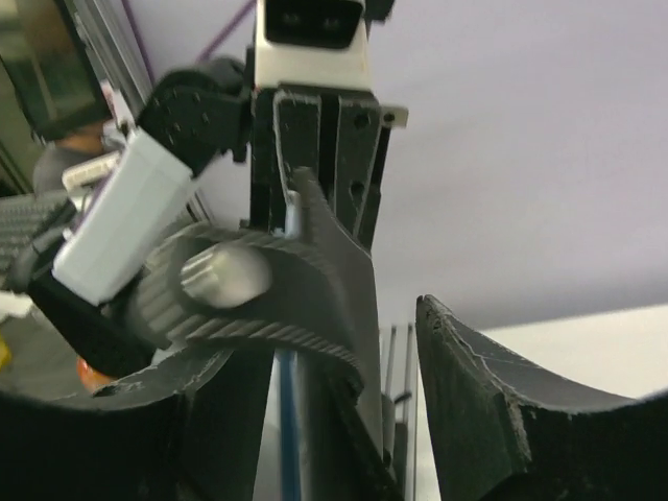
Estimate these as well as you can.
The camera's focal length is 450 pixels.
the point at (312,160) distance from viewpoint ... 21 centimeters
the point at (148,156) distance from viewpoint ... 33 centimeters
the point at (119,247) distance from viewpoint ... 38 centimeters
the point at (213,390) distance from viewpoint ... 8 centimeters
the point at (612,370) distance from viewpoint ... 57 centimeters
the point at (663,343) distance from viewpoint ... 58 centimeters
